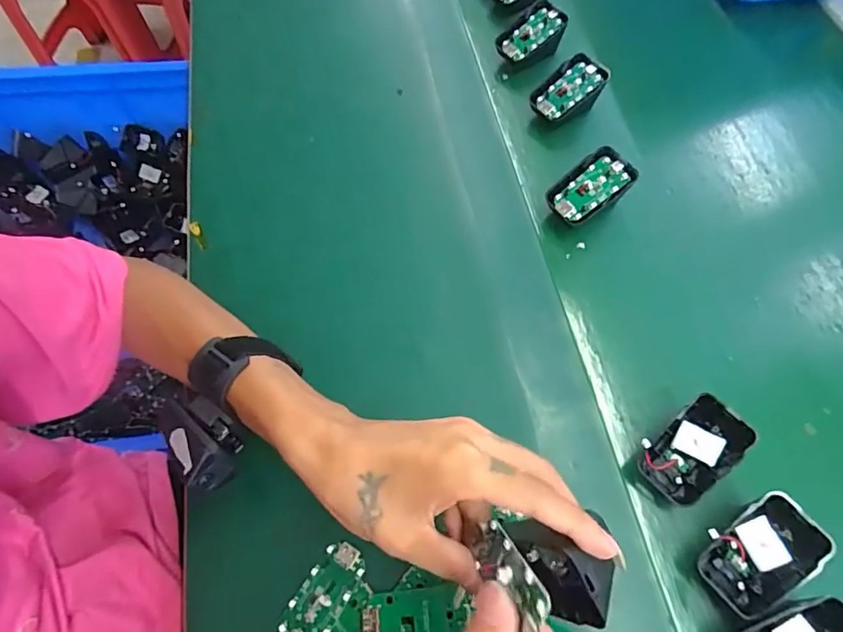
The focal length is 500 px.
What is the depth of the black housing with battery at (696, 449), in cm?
32.8
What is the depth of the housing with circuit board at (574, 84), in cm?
48.1
